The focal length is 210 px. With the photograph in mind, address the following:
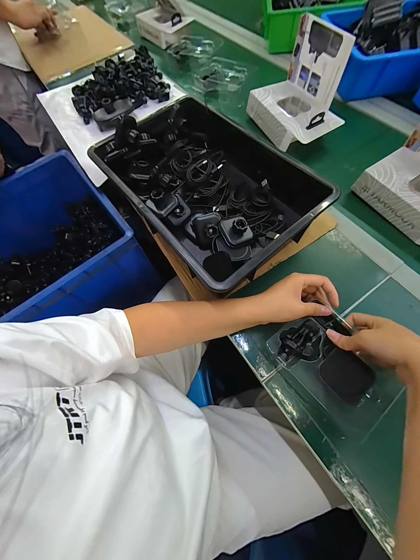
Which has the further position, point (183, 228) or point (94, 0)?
point (94, 0)

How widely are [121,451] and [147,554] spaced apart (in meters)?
0.077

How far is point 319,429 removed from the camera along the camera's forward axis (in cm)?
29.5

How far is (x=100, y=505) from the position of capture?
0.175 metres

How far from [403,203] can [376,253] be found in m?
0.104

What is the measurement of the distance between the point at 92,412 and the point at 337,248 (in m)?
0.463

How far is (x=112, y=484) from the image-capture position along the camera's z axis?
18.9 centimetres

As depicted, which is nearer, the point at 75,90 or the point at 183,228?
the point at 183,228

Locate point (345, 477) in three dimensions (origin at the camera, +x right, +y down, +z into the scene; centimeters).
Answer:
(17.9, 25.9, 27.4)

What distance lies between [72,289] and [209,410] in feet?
1.391

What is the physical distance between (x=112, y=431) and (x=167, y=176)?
0.394 metres

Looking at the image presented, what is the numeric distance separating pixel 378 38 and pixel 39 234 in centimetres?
115.0

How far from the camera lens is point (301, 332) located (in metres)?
0.320

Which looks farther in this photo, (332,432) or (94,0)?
(94,0)

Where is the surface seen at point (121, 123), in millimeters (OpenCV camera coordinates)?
(-162, -287, 384)

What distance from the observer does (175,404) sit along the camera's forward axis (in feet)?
1.228

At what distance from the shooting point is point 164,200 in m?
0.403

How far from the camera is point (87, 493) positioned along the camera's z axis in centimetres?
17.5

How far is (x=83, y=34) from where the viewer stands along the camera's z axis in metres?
0.856

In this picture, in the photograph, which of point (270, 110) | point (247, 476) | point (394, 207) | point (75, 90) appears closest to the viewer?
point (247, 476)

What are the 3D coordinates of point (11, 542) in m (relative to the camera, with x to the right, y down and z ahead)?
(-0.131, 0.173, 0.138)

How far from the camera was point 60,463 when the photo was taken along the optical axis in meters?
0.176

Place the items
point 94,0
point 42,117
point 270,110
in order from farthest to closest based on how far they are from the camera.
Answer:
1. point 94,0
2. point 42,117
3. point 270,110
